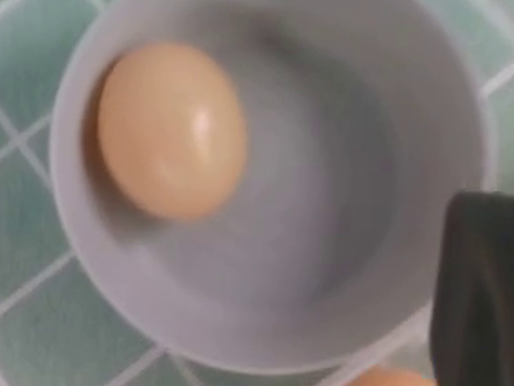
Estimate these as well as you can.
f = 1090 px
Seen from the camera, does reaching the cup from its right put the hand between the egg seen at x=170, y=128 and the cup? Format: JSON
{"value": "no"}
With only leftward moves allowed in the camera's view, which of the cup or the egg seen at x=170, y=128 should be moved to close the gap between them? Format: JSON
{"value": "the cup"}
